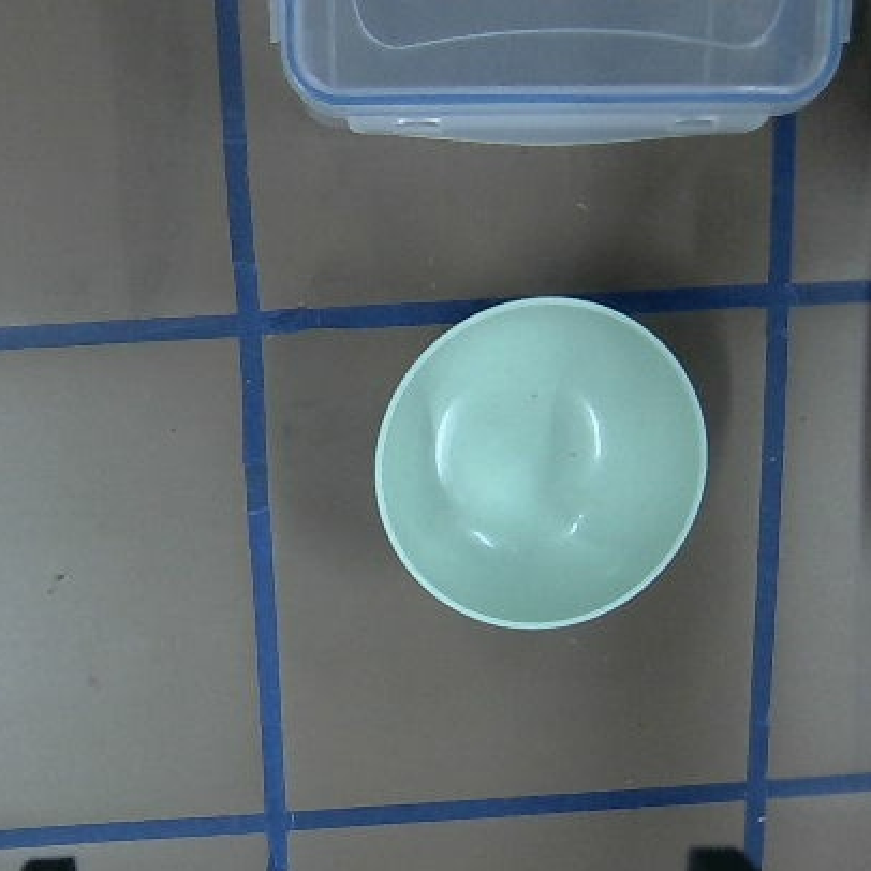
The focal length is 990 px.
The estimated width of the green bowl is 5.3 inches.
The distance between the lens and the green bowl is 17.9 inches.
